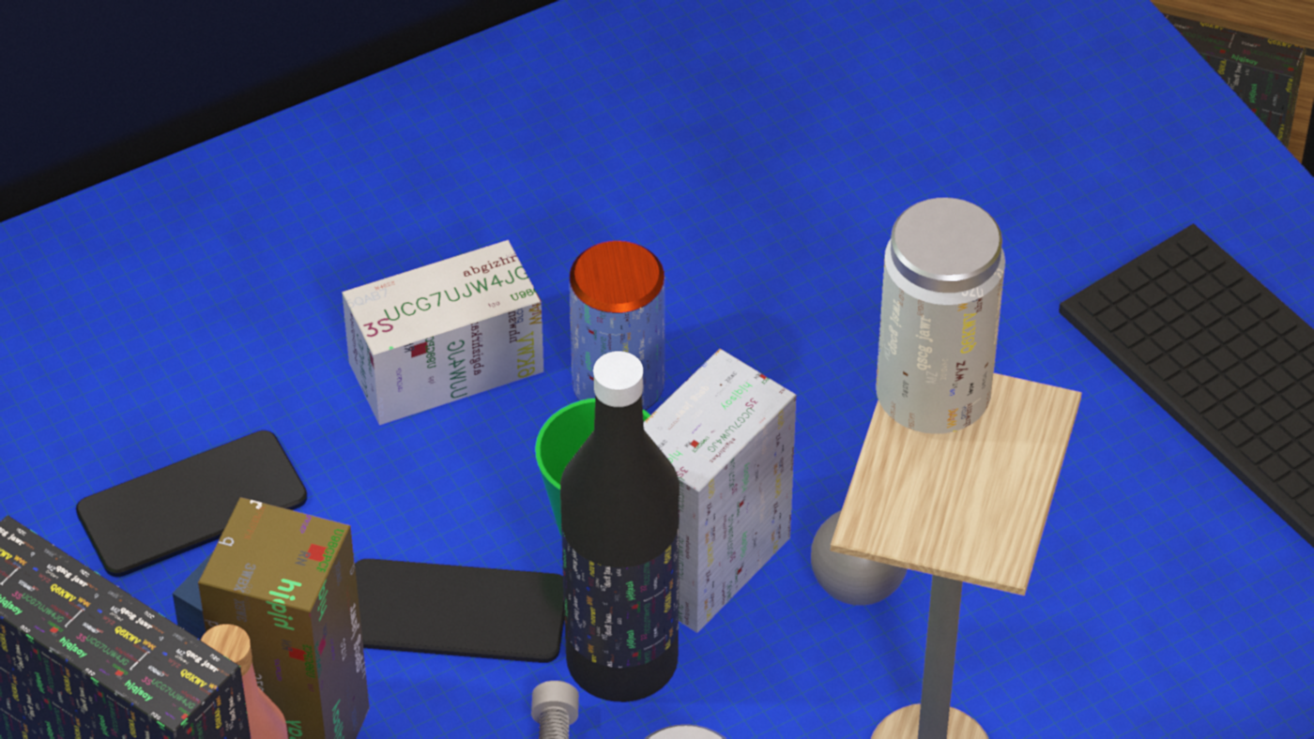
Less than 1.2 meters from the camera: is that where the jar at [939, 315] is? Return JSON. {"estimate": false}
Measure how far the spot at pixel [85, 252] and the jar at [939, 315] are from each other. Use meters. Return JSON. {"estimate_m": 0.84}
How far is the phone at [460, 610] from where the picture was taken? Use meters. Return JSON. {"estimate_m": 2.58}
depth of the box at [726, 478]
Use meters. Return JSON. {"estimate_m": 2.48}
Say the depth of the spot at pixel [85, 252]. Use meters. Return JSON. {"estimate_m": 2.80}
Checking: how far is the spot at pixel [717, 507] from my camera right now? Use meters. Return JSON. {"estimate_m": 2.49}
